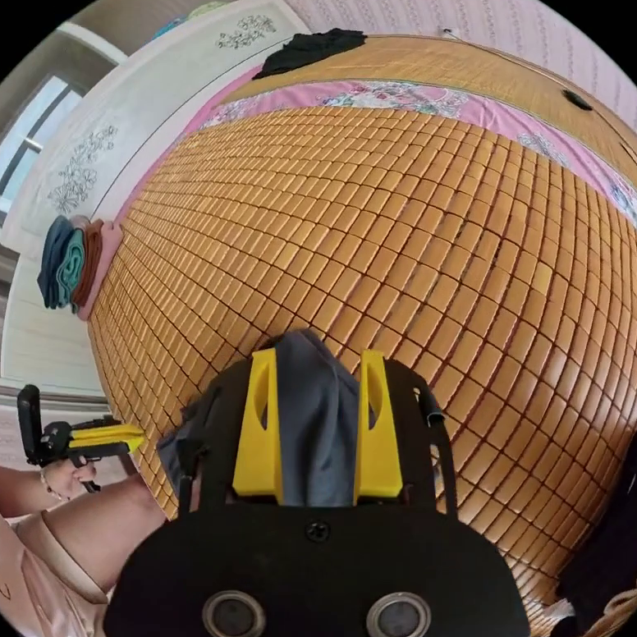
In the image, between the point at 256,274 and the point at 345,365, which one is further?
the point at 256,274

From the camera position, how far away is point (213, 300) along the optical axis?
327 millimetres

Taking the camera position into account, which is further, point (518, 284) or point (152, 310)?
point (152, 310)

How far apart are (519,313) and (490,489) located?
176mm

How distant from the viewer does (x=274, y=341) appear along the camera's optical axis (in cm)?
26.6

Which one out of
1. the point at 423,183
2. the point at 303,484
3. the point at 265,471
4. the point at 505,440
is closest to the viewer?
the point at 265,471

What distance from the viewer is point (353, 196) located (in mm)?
298

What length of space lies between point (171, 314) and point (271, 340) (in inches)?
8.74

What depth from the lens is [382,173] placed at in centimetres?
29.3

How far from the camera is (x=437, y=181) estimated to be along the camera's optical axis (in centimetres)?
25.9

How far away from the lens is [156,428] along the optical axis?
301mm

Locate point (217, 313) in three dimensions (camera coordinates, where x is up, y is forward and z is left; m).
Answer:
(0.009, 0.316, 0.147)

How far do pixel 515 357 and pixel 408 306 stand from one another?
0.12 meters

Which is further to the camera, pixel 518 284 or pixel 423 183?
pixel 423 183

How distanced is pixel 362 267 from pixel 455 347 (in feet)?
0.44

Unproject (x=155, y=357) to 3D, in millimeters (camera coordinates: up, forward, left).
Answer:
(-60, 343, 288)

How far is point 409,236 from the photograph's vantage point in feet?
0.83

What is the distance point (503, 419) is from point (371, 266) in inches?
8.31

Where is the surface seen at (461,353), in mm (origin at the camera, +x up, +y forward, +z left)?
(-30, 195, -138)

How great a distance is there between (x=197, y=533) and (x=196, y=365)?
1.008 ft

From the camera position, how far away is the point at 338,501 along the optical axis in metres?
0.19

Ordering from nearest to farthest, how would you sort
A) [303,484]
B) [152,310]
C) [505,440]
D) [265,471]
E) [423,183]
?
[265,471]
[505,440]
[303,484]
[423,183]
[152,310]

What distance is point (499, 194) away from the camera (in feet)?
0.74
